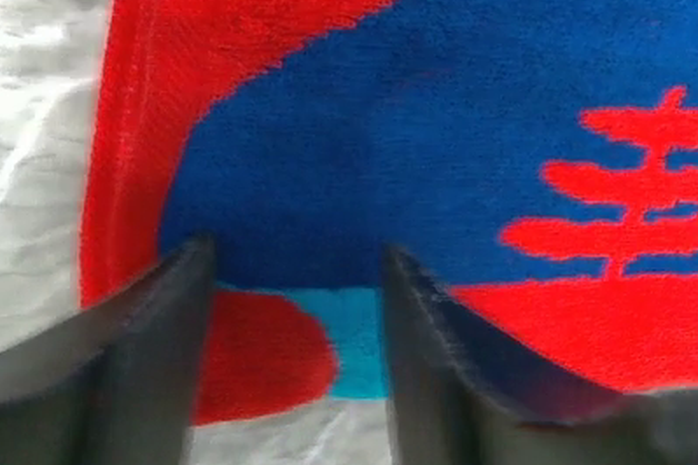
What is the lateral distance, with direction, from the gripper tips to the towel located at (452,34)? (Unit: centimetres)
About 3.4 centimetres to the right, I think.

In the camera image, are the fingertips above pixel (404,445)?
Yes.

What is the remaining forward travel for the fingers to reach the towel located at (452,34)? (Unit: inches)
1.5 inches along the approach axis.

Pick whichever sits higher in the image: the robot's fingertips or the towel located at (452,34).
The towel located at (452,34) is higher in the image.

